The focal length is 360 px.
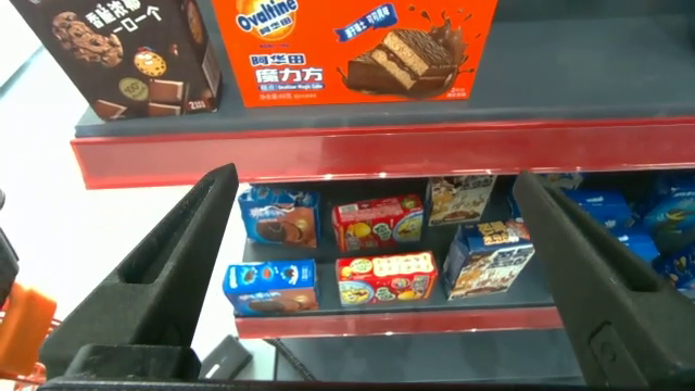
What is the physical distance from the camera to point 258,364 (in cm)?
92.4

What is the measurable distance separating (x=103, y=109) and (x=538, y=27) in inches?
14.02

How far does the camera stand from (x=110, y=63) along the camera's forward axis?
209 mm

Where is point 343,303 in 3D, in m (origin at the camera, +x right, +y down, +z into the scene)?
(-0.010, 0.155, 0.537)

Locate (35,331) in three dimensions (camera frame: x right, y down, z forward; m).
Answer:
(-0.261, 0.108, 0.288)

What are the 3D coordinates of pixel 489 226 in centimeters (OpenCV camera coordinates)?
(19.3, 3.5, 49.3)

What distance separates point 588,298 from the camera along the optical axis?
0.289 ft

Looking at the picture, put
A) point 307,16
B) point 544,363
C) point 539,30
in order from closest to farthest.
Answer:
point 307,16
point 539,30
point 544,363

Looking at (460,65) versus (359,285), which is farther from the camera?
(359,285)

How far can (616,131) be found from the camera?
0.247 m

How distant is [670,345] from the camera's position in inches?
2.68

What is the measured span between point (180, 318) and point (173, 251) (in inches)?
0.65

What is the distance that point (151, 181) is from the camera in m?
0.254

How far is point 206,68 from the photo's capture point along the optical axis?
0.230 metres

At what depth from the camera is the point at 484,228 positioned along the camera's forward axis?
489 mm

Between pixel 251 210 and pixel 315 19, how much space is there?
415mm

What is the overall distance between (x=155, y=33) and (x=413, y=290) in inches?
17.82

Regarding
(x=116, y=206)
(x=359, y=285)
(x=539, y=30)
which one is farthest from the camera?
(x=116, y=206)

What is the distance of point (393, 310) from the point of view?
54.0 centimetres

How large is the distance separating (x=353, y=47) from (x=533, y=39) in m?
0.184

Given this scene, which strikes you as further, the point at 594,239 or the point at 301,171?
the point at 301,171

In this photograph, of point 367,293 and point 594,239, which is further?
point 367,293

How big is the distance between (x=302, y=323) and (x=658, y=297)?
0.513 meters
